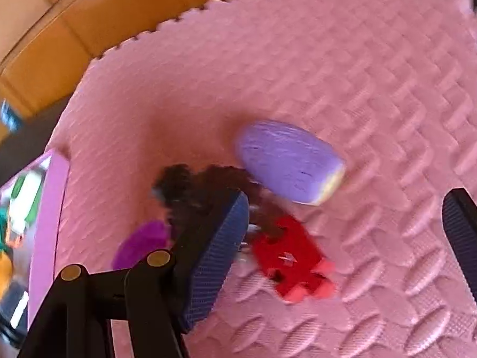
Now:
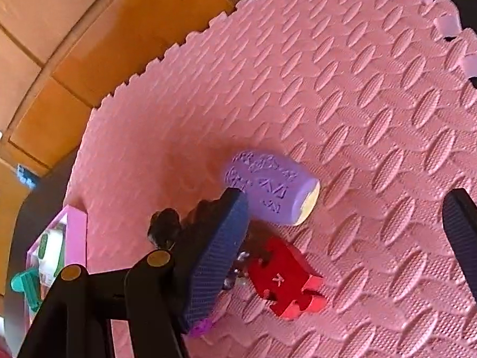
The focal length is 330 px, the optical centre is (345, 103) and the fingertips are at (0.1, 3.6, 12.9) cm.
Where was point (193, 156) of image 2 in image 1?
[202, 120]
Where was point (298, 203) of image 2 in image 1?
[320, 182]
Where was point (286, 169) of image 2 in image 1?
[311, 145]
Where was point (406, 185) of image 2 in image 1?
[432, 181]
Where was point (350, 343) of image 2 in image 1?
[354, 334]
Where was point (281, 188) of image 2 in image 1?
[304, 163]
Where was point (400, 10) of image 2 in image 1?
[439, 17]
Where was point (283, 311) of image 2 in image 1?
[286, 292]
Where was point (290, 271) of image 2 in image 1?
[299, 252]
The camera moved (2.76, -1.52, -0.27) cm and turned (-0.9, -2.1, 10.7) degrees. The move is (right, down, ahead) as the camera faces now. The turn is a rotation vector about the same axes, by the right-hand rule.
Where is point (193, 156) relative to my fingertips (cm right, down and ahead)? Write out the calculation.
Match in image 1: (202, 120)
Lens distortion: too large to triangulate
Depth by eye ≈ 27.3 cm
Right of the camera ≈ -13.7 cm
Down from the camera ≈ 4.8 cm
From the fingertips = (right, down, depth) - fingertips = (-13.7, 4.8, 27.3) - (0.1, 3.6, 12.9) = (-13.8, 1.2, 14.4) cm
Is that point where the fingertips would close? no
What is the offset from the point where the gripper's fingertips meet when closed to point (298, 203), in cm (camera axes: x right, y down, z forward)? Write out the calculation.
Match in image 1: (320, 182)
Lens distortion: small
Without the rotation = (320, 182) rotated by (0.9, 2.1, -10.7) degrees = (347, 179)
Disparity in x = 347 - 298 = 49 px
Pixels from centre = 347 - 345 = 2 px
Depth = (focal length · move right - pixels from centre · move ahead) / disparity = (330 · 2.76 - 2 · (-0.27)) / 49 = (910.8 - (-0.54)) / 49 = 911.34 / 49 = 18.6 cm
Right of the camera ≈ -2.8 cm
Down from the camera ≈ 5.9 cm
From the fingertips = (right, down, depth) - fingertips = (-2.8, 5.9, 18.6) - (0.1, 3.6, 12.9) = (-2.9, 2.3, 5.7) cm
Is that point where the fingertips would close? no
